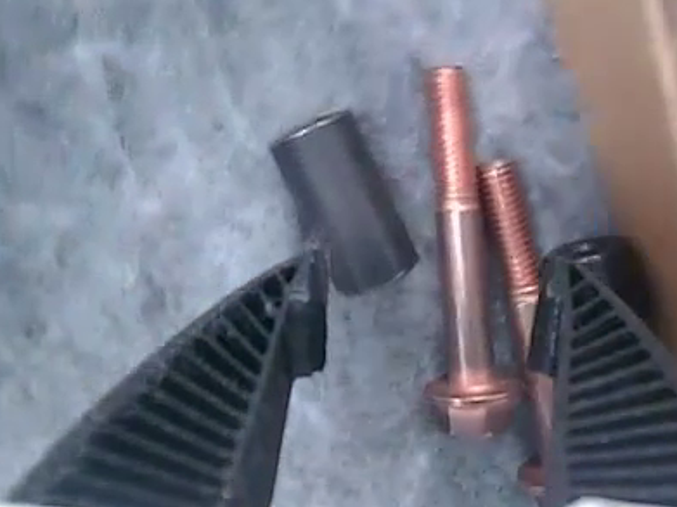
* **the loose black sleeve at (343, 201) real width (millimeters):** 20
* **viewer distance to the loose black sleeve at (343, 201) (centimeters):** 15.2
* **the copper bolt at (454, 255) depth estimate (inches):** 6.4
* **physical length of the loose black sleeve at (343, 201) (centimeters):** 3.5
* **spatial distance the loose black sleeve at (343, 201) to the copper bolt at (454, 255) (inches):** 1.1
